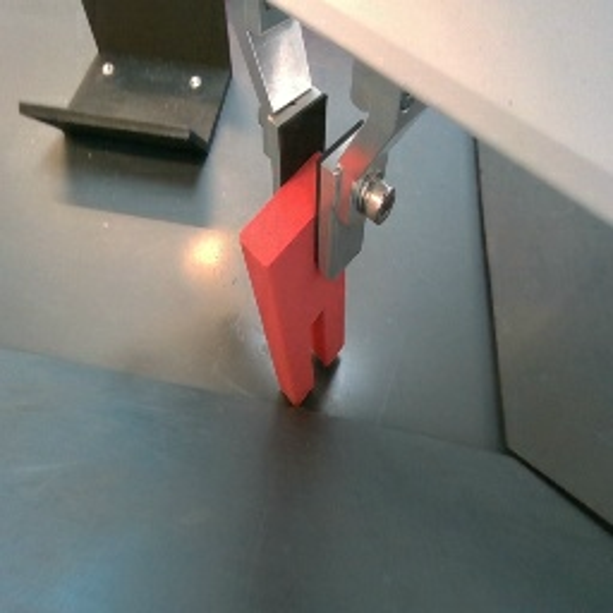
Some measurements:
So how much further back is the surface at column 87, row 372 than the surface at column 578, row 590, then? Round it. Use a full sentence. The offset in depth of the surface at column 87, row 372 relative to the surface at column 578, row 590 is 3 inches.
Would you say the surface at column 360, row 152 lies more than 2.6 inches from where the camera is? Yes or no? Yes.
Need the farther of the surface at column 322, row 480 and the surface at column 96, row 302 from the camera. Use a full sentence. When the surface at column 322, row 480 and the surface at column 96, row 302 are compared by camera distance, the farther is the surface at column 96, row 302.
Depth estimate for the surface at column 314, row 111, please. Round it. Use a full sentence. In this image, the depth of the surface at column 314, row 111 is roughly 6 inches.
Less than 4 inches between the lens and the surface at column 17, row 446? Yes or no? No.
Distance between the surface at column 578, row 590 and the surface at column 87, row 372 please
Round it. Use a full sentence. As the crow flies, the surface at column 578, row 590 to the surface at column 87, row 372 is 9 inches.
